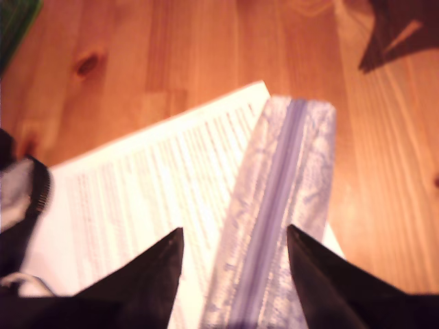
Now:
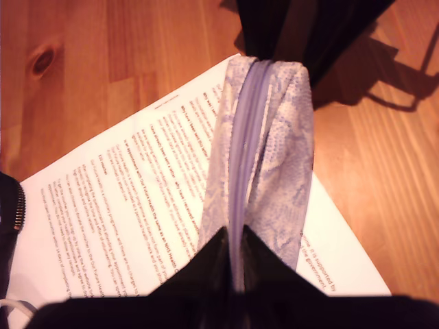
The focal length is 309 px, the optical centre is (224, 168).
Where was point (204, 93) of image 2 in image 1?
[227, 113]
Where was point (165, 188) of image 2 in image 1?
[181, 193]
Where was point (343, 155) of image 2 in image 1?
[345, 188]
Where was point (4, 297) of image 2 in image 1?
[21, 271]
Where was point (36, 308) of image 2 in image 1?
[48, 285]
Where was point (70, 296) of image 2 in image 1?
[80, 279]
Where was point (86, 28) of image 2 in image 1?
[130, 41]
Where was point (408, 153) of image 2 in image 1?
[403, 196]
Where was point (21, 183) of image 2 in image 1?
[52, 169]
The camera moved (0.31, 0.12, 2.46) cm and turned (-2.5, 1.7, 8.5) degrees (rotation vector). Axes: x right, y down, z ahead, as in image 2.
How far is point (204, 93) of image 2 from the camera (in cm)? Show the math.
In image 1: (227, 113)
Lens distortion: small
With the camera's turn undone = (227, 113) rotated by (2.5, -1.7, -8.5) degrees = (209, 100)
Disparity in y = 100 - 93 = 7 px, too small to triangulate
Estimated depth ≈ 24.7 cm
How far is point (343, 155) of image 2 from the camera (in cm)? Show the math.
In image 1: (345, 188)
Lens distortion: small
With the camera's turn undone = (345, 188) rotated by (2.5, -1.7, -8.5) degrees = (335, 157)
Disparity in x = 335 - 343 = -8 px, too small to triangulate
Estimated depth ≈ 20.7 cm
